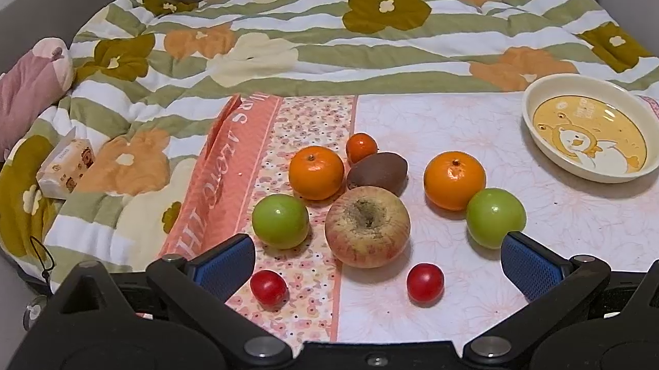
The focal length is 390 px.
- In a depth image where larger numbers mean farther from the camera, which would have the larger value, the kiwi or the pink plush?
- the pink plush
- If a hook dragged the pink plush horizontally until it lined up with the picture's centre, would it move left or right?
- right
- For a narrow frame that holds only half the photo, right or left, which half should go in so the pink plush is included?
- left
